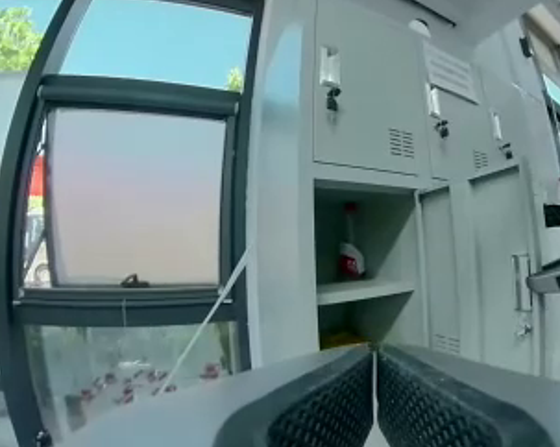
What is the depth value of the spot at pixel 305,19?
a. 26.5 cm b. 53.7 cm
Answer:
b
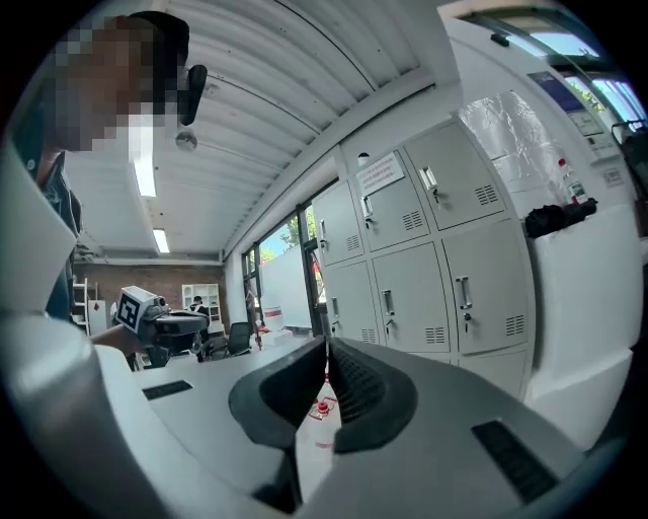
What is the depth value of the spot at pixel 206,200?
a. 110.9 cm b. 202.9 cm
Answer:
b
